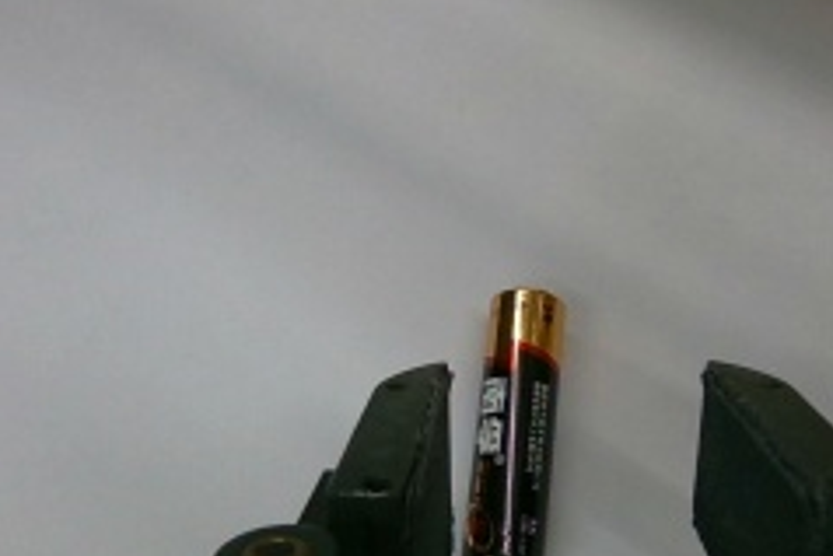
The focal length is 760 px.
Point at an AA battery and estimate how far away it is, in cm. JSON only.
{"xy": [516, 431], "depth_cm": 13.1}
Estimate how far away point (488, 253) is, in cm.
15.4
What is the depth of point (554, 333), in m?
0.139
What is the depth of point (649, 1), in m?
0.173
